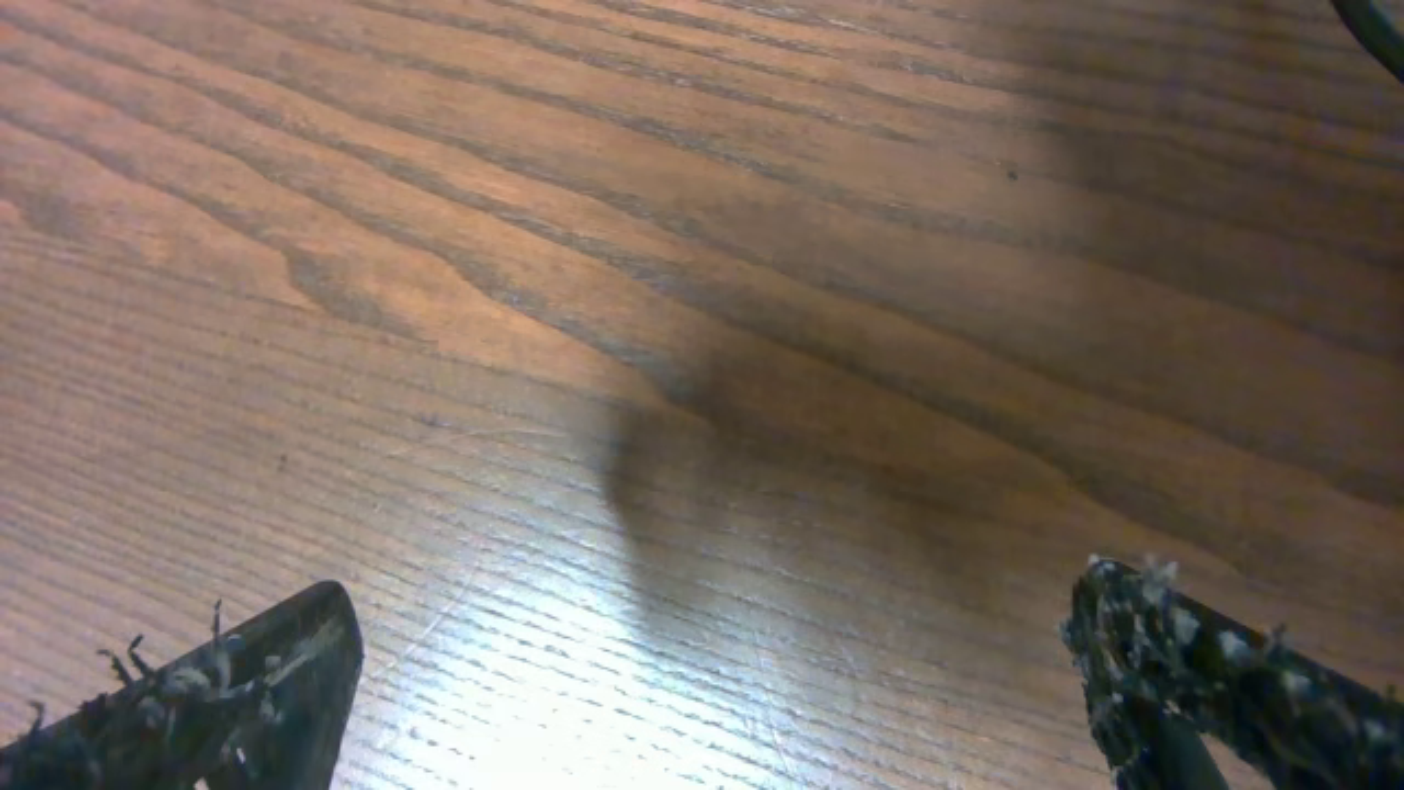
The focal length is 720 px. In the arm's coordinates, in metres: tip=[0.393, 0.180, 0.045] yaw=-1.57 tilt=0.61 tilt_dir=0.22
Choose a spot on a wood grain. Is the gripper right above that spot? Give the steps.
Wood grain: at (674, 330)
Going straight down, the gripper lands at: (733, 604)
Offset right in the image ≈ -0.013 m
Offset up in the image ≈ 0.057 m
Image right, in the arm's axes = (cos(yaw), sin(yaw)) = (cos(-1.57), sin(-1.57)) = (0.001, -1.000)
Image up, in the arm's axes = (-sin(yaw), cos(yaw)) = (1.000, 0.001)
Move = offset right × image right + offset up × image up = -0.013 × (0.001, -1.000) + 0.057 × (1.000, 0.001) = (0.057, 0.013) m
Target = tip + move = (0.393, 0.180) + (0.057, 0.013) = (0.450, 0.193) m
Length of the move = √(0.057² + 0.013²) = 0.058 m
Lined up (within 0.02 m)? 0.058 ≥ 0.02, so no
